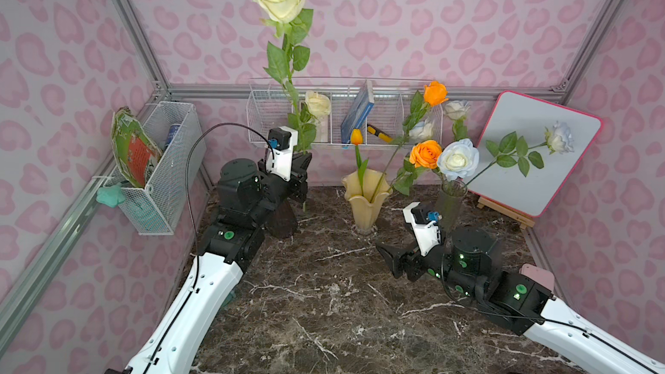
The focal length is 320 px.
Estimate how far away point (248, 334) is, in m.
0.876
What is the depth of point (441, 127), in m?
0.917
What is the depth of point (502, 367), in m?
0.818
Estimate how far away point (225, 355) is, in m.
0.841
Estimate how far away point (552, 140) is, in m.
0.756
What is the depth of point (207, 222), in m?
1.137
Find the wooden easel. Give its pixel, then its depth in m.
(524, 221), 1.073 m
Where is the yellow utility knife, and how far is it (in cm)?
(374, 130), 99.7 cm
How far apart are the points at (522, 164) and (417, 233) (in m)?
0.442
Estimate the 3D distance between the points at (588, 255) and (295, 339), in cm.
86.1
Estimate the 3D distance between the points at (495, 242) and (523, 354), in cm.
54.2
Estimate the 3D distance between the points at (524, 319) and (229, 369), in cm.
70.5
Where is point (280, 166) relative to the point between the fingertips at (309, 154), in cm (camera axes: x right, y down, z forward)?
-4.3, 3.9, -8.9
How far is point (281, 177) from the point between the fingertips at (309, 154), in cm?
10.8
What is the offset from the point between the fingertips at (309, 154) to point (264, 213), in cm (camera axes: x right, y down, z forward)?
-6.6, 12.4, -11.3
